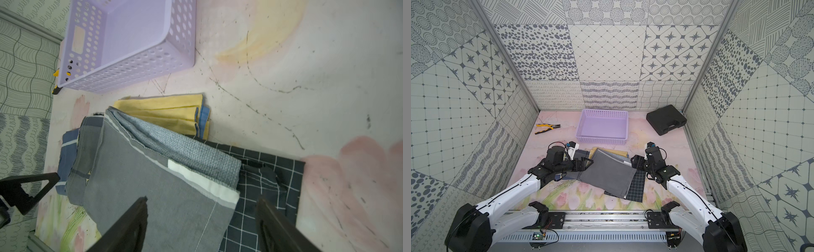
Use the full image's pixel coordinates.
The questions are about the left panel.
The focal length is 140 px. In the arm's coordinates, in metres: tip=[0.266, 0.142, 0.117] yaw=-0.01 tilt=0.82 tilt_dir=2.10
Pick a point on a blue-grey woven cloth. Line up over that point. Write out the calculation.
Blue-grey woven cloth: pixel (184, 150)
Where the gripper would land: (227, 188)
Error right in the picture ≈ -0.053 m
Error up in the picture ≈ 0.037 m
Picture right, in the arm's axes = (cos(yaw), sin(yaw)) = (cos(-0.01), sin(-0.01)) = (1.000, -0.010)
Picture up, in the arm's axes = (-sin(yaw), cos(yaw)) = (0.010, 1.000)
Move = error right × picture right + error up × picture up = -0.053 × (1.000, -0.010) + 0.037 × (0.010, 1.000) = (-0.053, 0.038) m
Goal = tip + move = (0.266, 0.142) + (-0.053, 0.038) = (0.213, 0.180) m
Distance to move = √((-0.053)² + 0.038²) = 0.065 m
Lined up before the move (within 0.02 m)? 0.065 ≥ 0.02, so no
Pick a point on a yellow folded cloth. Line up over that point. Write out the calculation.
Yellow folded cloth: pixel (163, 109)
Where the gripper would land: (227, 188)
Error right in the picture ≈ -0.124 m
Error up in the picture ≈ 0.108 m
Picture right, in the arm's axes = (cos(yaw), sin(yaw)) = (cos(-0.01), sin(-0.01)) = (1.000, -0.010)
Picture up, in the arm's axes = (-sin(yaw), cos(yaw)) = (0.010, 1.000)
Move = error right × picture right + error up × picture up = -0.124 × (1.000, -0.010) + 0.108 × (0.010, 1.000) = (-0.123, 0.109) m
Goal = tip + move = (0.266, 0.142) + (-0.123, 0.109) = (0.143, 0.251) m
Distance to move = √((-0.123)² + 0.109²) = 0.164 m
Lined up before the move (within 0.02 m)? 0.164 ≥ 0.02, so no
